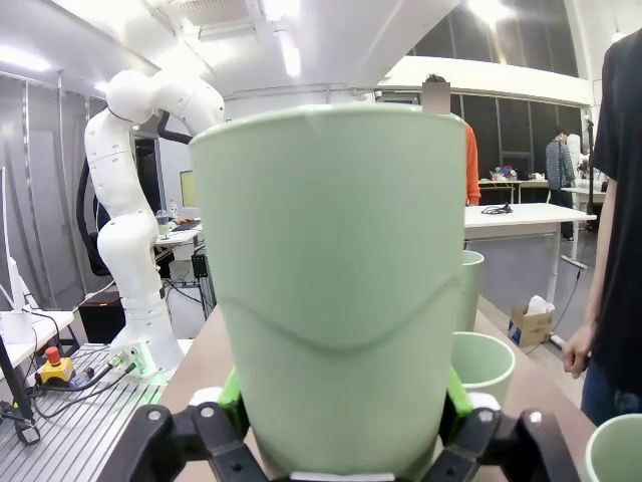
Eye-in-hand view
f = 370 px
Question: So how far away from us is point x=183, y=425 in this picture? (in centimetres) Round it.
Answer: About 9 cm from the camera.

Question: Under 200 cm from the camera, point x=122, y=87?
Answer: yes

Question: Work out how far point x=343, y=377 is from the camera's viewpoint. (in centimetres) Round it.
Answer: Looks like 8 cm.

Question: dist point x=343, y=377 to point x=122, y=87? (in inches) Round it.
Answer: It's about 33 in.

